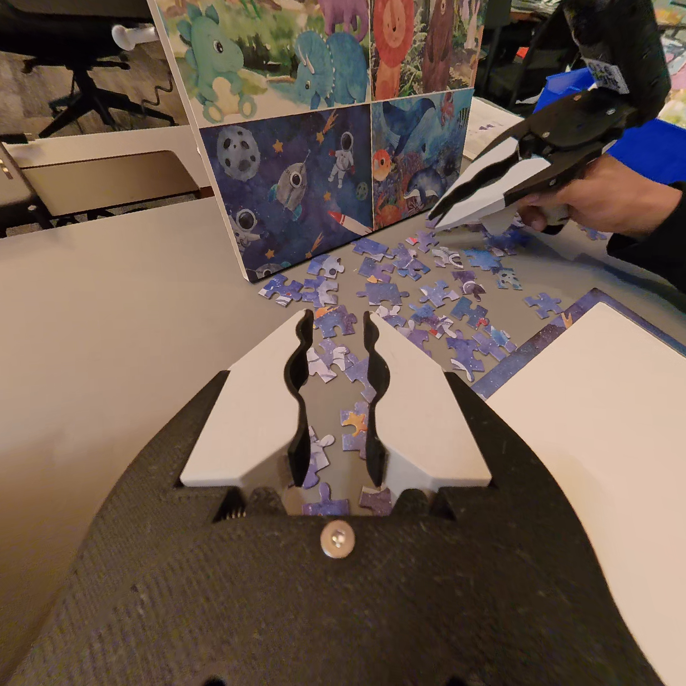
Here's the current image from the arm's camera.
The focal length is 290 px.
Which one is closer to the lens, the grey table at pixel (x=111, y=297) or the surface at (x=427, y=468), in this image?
surface at (x=427, y=468)

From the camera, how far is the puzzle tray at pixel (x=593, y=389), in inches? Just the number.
9.4

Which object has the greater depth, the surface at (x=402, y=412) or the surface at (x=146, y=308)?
surface at (x=146, y=308)

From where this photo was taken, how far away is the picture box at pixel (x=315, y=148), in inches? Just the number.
9.2

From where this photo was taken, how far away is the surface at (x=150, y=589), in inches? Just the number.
1.7

